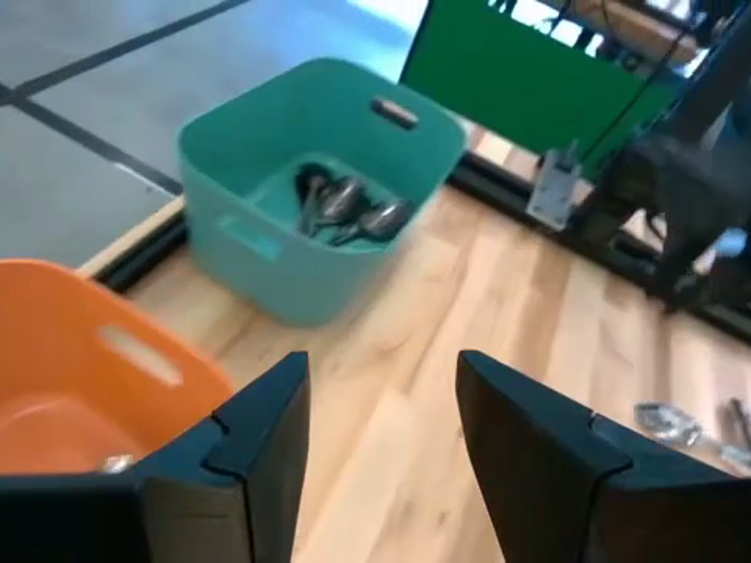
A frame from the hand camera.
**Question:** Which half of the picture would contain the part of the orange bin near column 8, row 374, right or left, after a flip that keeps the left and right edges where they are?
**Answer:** left

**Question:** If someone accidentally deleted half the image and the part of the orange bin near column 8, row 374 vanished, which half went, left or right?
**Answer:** left

